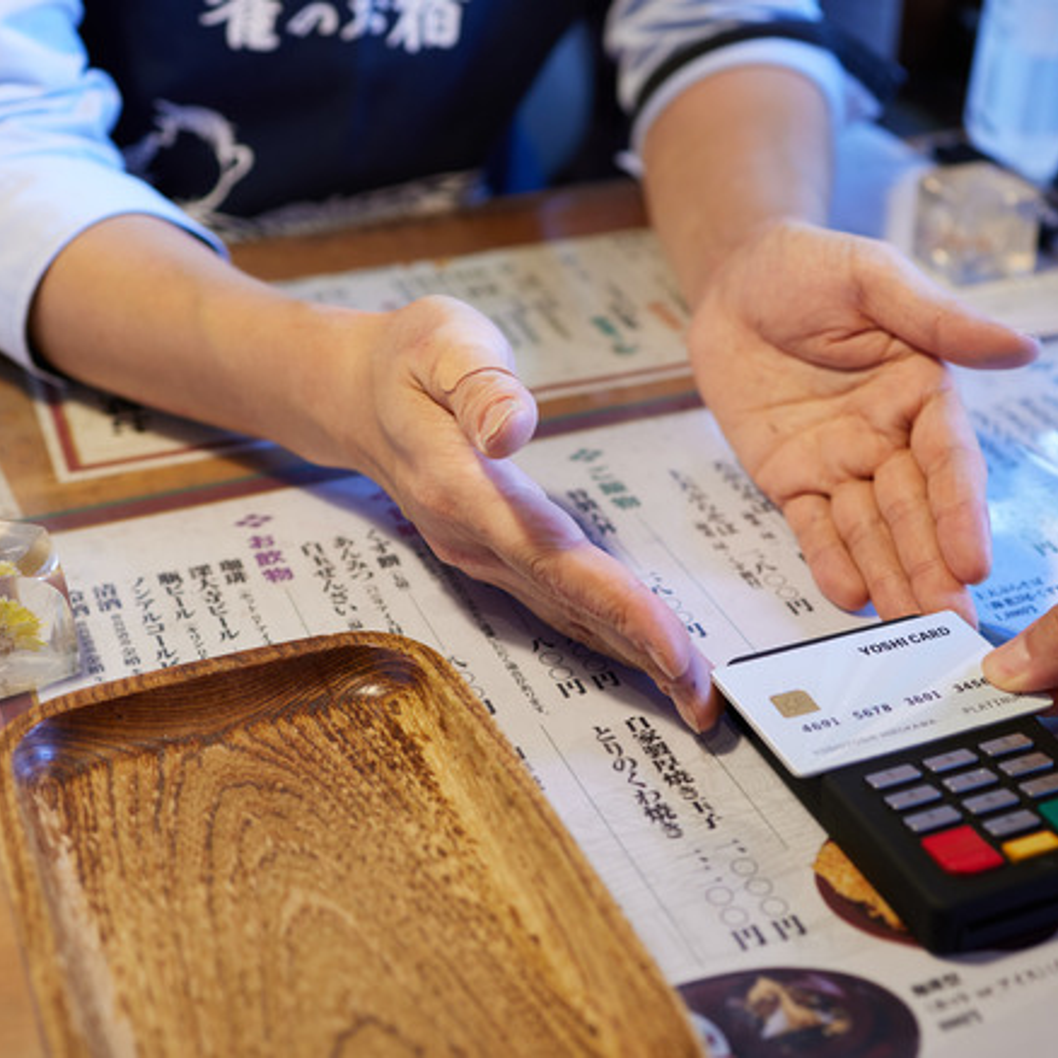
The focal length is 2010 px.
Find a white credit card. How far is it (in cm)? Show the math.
Location: (868, 692)
Edges: (735, 706), (1047, 696)
Size in the image = √((1047 − 735)² + (706 − 696)²) = 312 px
Real size ≈ 8.9 cm
Depth = focal length × real size ÷ size in the image = 2010 × 8.9 ÷ 312 = 57.3 cm
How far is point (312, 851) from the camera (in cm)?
55.7
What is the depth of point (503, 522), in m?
0.603
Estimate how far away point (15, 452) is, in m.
0.742
